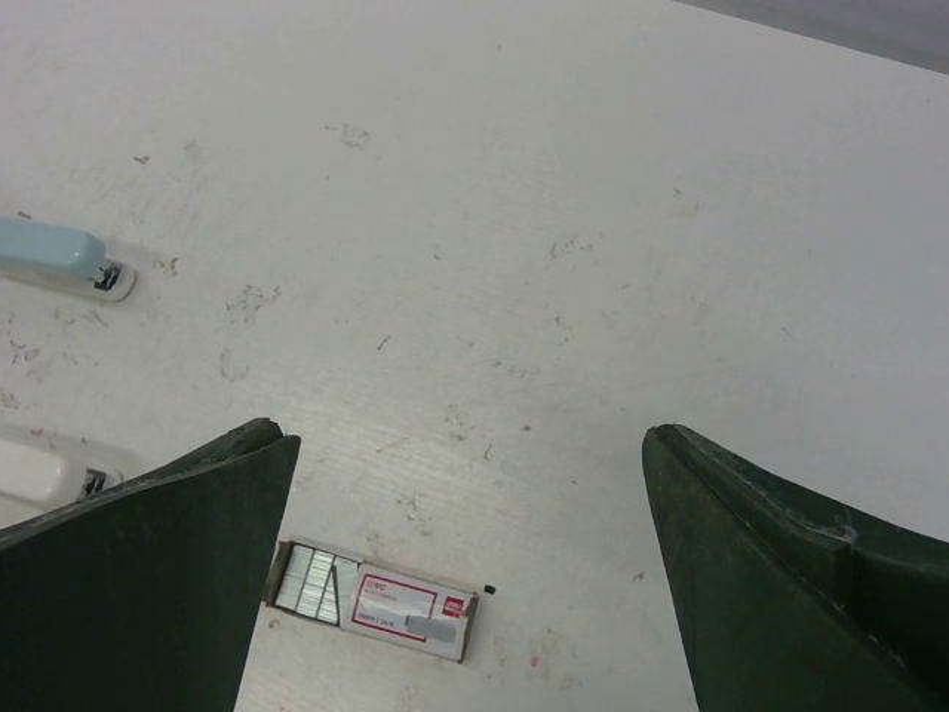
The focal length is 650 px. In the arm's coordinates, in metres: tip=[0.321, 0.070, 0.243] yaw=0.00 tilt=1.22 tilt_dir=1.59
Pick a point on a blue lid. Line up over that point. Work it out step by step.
Blue lid: at (14, 244)
Spot straight below the gripper: (496, 528)
Offset right in the picture ≈ -0.305 m
Offset up in the picture ≈ 0.173 m
Picture right, in the arm's axes = (cos(yaw), sin(yaw)) = (cos(0.00), sin(0.00)) = (1.000, 0.000)
Picture up, in the arm's axes = (-sin(yaw), cos(yaw)) = (0.000, 1.000)
Move = offset right × picture right + offset up × picture up = -0.305 × (1.000, 0.000) + 0.173 × (0.000, 1.000) = (-0.305, 0.173) m
Goal = tip + move = (0.321, 0.070) + (-0.305, 0.173) = (0.016, 0.243) m
Distance to move = √((-0.305)² + 0.173²) = 0.351 m
Lined up before the move (within 0.02 m)? 0.351 ≥ 0.02, so no
